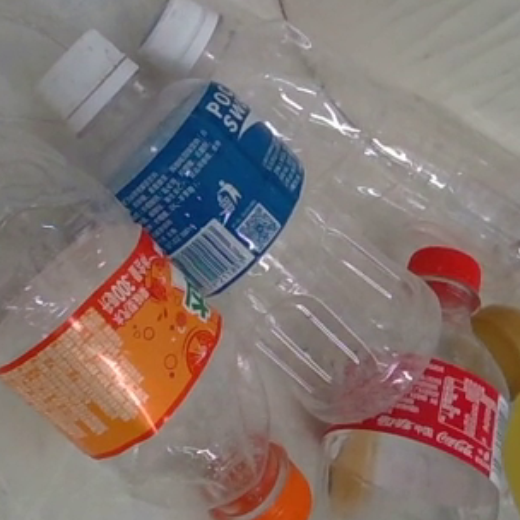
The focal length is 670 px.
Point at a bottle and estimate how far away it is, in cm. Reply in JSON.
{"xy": [200, 171], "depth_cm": 20.5}
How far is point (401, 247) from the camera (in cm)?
29.8
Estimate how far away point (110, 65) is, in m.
0.22
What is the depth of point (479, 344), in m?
0.25
